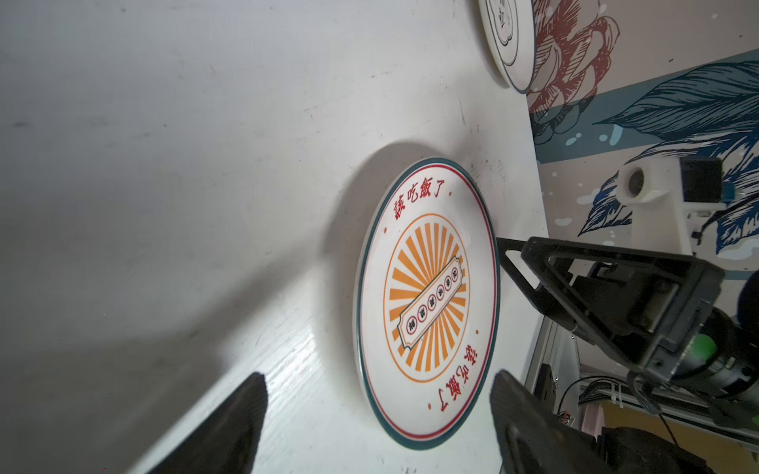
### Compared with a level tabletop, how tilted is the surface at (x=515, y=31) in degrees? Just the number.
8

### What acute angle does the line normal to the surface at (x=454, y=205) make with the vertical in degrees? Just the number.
19

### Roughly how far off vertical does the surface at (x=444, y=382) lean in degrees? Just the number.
72

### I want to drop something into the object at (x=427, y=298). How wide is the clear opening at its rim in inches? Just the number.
6.5

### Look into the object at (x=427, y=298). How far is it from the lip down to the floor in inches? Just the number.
0.5

